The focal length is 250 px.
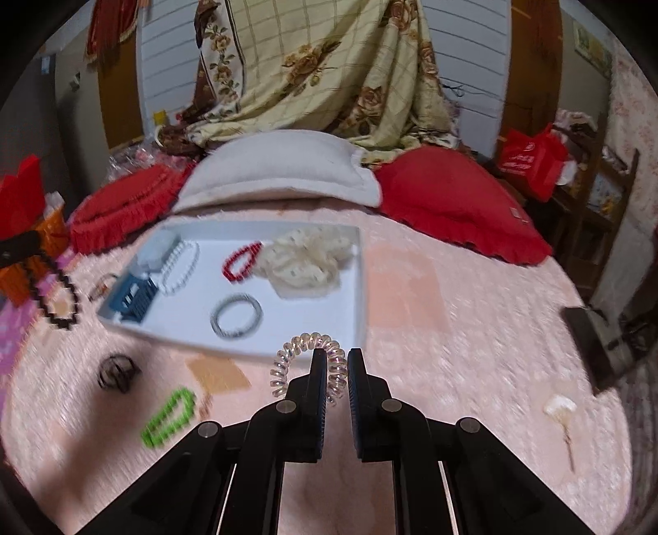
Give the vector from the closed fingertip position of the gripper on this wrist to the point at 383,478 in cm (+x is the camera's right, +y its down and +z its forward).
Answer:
(4.1, 11.5, 3.3)

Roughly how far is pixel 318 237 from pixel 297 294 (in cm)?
8.7

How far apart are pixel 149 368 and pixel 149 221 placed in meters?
0.301

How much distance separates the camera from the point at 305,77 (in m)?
0.674

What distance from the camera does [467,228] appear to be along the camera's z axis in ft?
1.252

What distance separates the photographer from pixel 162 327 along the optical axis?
0.835ft

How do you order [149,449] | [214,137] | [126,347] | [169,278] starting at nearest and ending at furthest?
[149,449] < [126,347] < [169,278] < [214,137]

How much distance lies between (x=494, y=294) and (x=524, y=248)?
152mm

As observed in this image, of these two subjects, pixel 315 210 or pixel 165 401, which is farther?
pixel 315 210

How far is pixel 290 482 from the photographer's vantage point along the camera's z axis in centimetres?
16.0

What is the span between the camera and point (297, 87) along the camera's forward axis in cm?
69.6

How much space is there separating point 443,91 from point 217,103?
943mm

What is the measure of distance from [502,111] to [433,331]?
122.4 cm

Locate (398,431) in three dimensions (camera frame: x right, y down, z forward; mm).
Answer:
(20, 42, 67)

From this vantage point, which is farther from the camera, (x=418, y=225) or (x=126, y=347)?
(x=418, y=225)

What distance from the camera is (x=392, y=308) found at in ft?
0.944

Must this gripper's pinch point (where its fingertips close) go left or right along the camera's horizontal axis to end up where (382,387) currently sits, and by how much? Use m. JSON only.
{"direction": "right", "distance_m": 0.019}

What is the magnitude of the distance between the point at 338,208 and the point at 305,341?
34.9cm

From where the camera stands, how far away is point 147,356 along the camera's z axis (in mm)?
228

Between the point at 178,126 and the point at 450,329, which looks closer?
the point at 450,329

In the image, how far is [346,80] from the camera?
61.6cm

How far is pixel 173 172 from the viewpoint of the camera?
1.459ft

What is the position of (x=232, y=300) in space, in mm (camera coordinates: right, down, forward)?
(-118, 10, 287)

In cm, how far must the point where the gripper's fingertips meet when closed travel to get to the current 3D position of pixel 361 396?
4.5

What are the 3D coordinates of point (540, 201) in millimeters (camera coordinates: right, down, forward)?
(823, -359, 698)

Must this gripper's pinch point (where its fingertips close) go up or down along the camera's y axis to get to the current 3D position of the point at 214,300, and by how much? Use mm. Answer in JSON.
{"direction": "up", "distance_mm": 27}

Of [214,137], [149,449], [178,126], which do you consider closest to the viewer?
[149,449]
